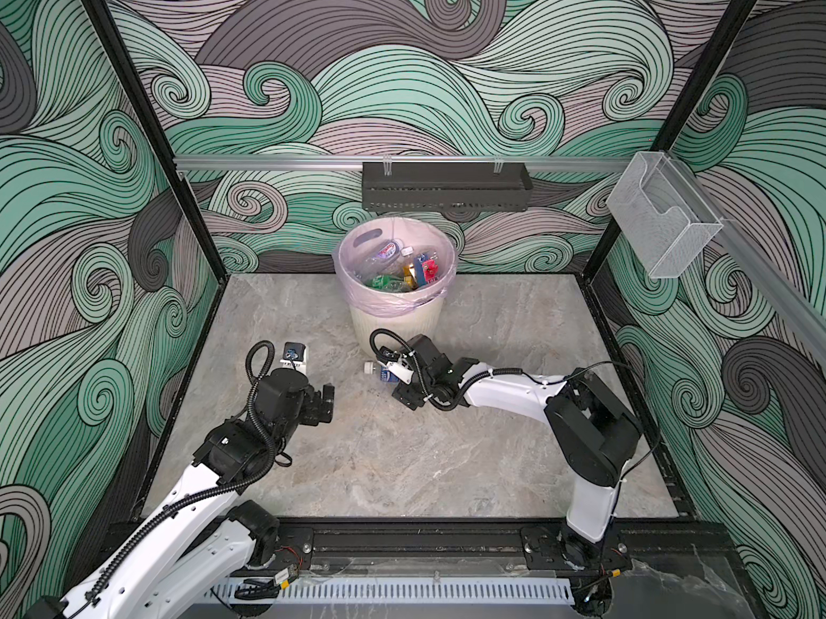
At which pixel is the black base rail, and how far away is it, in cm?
(297, 547), 74.5 cm
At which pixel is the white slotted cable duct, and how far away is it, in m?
(519, 591), 0.709 m
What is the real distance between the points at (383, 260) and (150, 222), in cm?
55.9
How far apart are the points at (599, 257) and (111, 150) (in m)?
1.298
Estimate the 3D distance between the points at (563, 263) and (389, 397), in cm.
73.5
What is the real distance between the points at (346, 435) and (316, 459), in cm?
8.4
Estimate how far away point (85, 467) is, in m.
0.721
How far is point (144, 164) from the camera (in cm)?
89.4
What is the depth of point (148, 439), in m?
0.912
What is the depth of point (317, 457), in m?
0.870
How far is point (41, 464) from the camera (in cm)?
63.0
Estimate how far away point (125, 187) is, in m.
0.833
